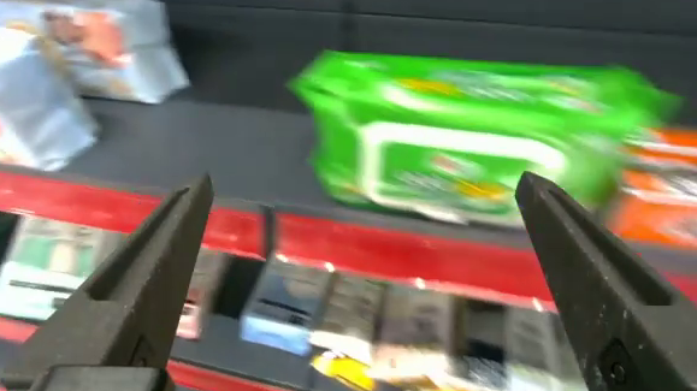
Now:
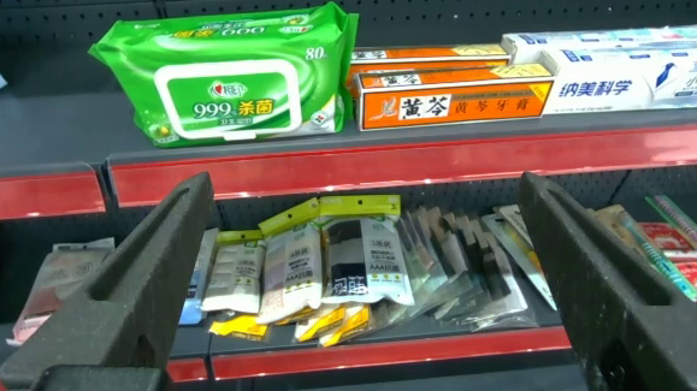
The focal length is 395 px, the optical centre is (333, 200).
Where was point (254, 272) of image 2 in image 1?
[370, 315]
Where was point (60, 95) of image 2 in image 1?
[235, 107]
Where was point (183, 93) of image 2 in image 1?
[392, 157]
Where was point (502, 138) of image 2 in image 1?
out of view
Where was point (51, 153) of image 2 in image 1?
[220, 181]
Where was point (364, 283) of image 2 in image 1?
[500, 372]
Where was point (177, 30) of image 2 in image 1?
[401, 75]
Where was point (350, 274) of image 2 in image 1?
[485, 356]
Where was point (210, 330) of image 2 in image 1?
[311, 364]
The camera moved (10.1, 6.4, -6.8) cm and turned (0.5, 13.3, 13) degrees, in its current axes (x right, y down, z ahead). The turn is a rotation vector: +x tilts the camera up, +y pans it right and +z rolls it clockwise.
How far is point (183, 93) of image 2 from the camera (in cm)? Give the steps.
In image 1: (392, 157)
Lens distortion: small
With the camera's turn undone = (392, 157) rotated by (-0.5, -13.3, -13) degrees = (290, 159)
Disparity in x = 290 - 183 = 107 px
Pixels from centre = 290 - 333 = -43 px
Depth = (focal length × move right - pixels from centre × move ahead) / disparity = (395 × 10.1 - (-43) × (-6.8)) / 107 = (3989.5 - 292.4) / 107 = 3697.1 / 107 = 34.6 cm
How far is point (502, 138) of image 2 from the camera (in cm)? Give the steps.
In image 1: out of view, so can't triangulate
Estimated depth ≈ 40.9 cm
